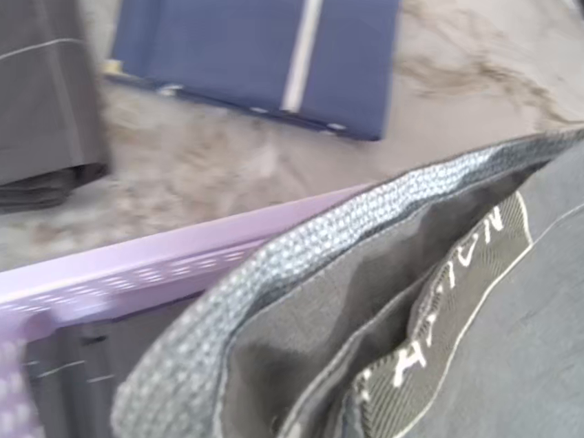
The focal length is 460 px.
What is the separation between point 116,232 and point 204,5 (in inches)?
5.51

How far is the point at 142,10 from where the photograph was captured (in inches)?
11.41

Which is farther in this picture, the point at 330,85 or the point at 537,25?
the point at 537,25

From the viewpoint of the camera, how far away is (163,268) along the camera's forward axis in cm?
22.7

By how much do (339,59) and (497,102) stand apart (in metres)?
0.12

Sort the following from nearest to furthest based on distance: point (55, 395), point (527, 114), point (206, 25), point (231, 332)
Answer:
point (231, 332) → point (55, 395) → point (206, 25) → point (527, 114)

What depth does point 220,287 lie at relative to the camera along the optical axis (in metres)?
0.08

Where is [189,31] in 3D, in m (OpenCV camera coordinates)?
(-0.061, -0.105, 0.287)

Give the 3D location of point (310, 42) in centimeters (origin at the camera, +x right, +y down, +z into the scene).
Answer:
(1.2, -10.4, 29.8)

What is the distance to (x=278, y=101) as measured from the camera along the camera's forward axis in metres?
0.29

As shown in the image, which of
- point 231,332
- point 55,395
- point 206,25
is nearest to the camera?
point 231,332

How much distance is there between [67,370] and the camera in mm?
264

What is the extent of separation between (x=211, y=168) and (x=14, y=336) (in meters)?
0.14

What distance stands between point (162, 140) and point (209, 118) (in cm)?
3.2

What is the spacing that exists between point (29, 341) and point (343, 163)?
209 millimetres

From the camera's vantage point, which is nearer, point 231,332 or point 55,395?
point 231,332

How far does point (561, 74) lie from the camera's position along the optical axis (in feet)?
1.12

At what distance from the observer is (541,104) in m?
0.34

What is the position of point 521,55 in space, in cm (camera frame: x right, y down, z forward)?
(16.9, -11.2, 33.8)

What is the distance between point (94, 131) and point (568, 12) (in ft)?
1.13

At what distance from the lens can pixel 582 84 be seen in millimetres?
344

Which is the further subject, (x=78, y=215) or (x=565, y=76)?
(x=565, y=76)

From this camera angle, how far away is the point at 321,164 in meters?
0.30
